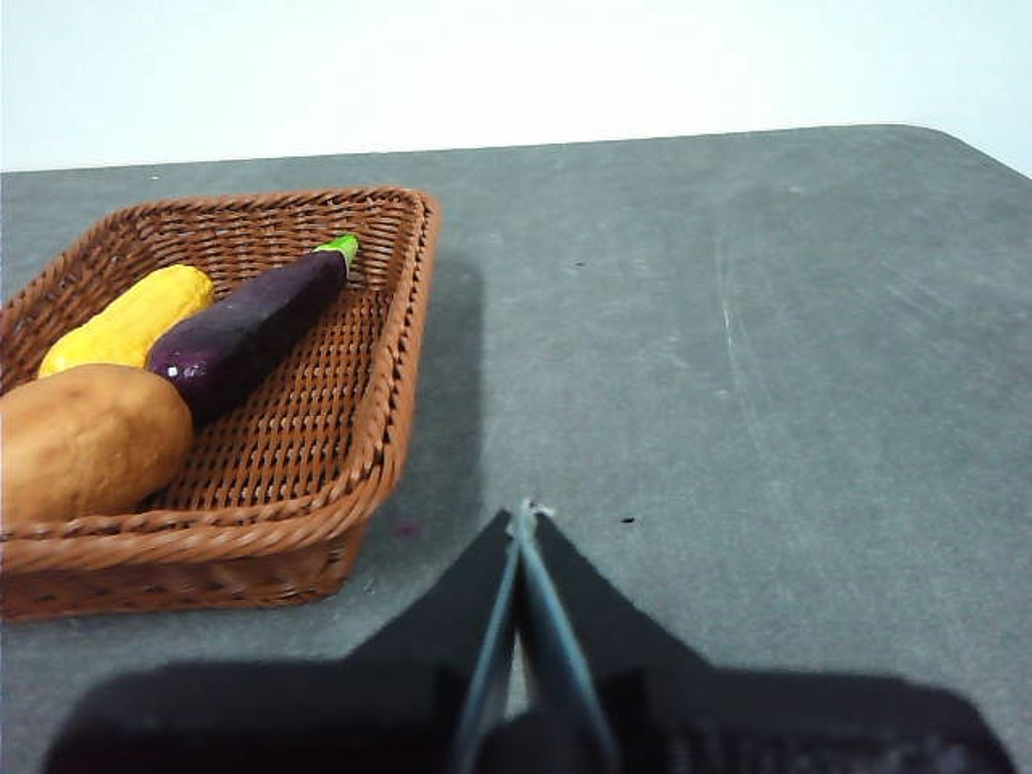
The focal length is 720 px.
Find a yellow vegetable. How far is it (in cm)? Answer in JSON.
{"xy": [120, 337], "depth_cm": 32.0}
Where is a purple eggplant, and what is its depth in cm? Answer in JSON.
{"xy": [216, 353], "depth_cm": 31.4}
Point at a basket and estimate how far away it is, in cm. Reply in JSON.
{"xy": [255, 528], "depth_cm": 20.9}
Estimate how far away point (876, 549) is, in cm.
27.6
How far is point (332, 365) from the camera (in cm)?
37.7
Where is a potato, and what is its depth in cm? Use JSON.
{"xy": [99, 436], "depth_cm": 25.3}
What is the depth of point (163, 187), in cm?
65.5
